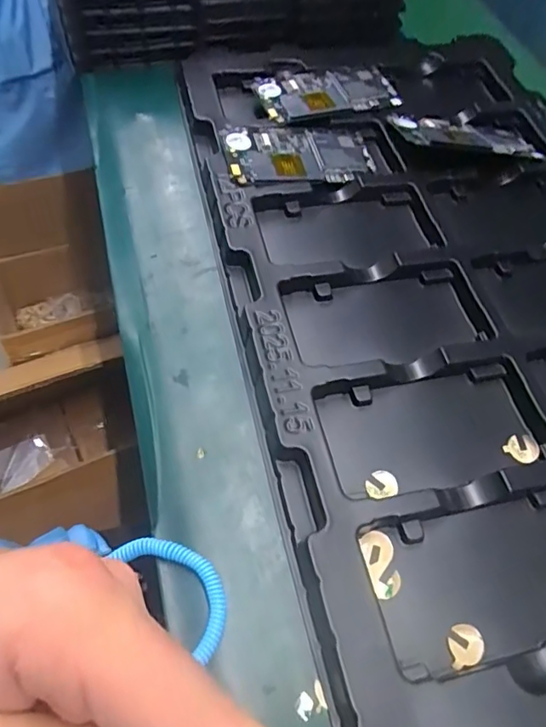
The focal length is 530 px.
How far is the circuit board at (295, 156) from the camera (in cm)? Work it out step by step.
Edge pixels: (225, 156), (380, 155)
Physical span ≈ 12.7 cm
Span in the image = √((380 − 225)² + (156 − 155)²) = 155 px
Depth = focal length × physical span ÷ span in the image = 530 × 12.7 ÷ 155 = 43.4 cm
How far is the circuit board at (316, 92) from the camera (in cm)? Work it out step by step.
Edge pixels: (259, 103), (392, 85)
Physical span ≈ 12.2 cm
Span in the image = √((392 − 259)² + (103 − 85)²) = 134 px
Depth = focal length × physical span ÷ span in the image = 530 × 12.2 ÷ 134 = 48.3 cm
